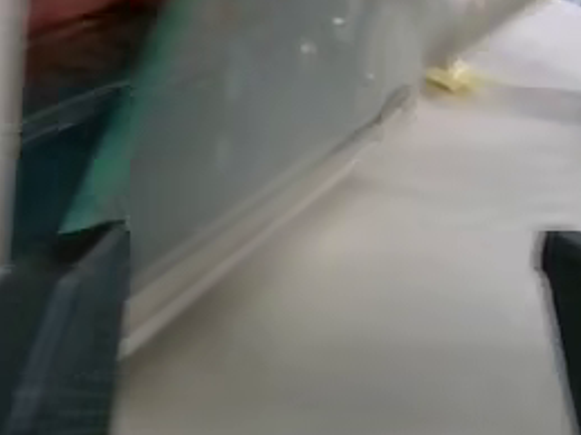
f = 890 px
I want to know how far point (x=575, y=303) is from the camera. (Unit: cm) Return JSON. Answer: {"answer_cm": 9.5}
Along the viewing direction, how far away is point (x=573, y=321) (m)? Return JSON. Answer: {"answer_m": 0.096}
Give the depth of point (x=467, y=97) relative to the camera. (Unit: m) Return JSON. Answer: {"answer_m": 0.596}
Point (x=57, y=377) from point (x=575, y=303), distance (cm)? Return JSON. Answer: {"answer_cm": 5.5}
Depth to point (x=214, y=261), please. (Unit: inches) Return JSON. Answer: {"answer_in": 11.4}
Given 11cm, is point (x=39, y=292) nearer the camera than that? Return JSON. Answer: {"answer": true}
